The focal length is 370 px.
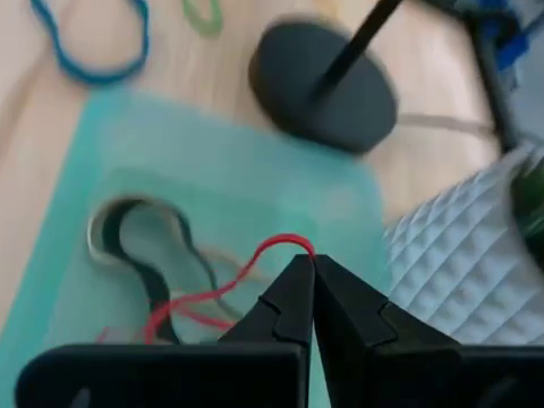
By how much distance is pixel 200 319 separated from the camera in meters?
0.227

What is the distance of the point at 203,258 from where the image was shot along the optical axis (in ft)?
0.801

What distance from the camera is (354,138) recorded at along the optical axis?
1.062 feet

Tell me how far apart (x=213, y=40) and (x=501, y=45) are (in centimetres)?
48.9

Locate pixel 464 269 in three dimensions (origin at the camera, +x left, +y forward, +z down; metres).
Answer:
(-0.111, 0.211, 0.038)

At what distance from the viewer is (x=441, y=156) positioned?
40.1cm

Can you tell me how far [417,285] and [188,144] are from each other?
0.625 ft

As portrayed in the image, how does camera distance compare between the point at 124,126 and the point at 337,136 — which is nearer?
the point at 124,126

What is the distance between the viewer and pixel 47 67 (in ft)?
0.851

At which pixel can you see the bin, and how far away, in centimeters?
[249,170], 29.0 centimeters

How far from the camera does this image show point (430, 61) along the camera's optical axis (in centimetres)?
47.7

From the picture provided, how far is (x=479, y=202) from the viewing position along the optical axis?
0.213 m

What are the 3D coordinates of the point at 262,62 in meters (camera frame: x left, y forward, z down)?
(0.008, 0.315, -0.120)

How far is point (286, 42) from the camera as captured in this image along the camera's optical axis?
0.336 metres

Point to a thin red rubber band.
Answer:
[219, 294]

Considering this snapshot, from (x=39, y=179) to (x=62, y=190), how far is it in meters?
0.015

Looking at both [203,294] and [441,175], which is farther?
[441,175]

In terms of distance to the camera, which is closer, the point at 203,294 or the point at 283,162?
the point at 203,294

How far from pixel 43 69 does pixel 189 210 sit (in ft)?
0.466
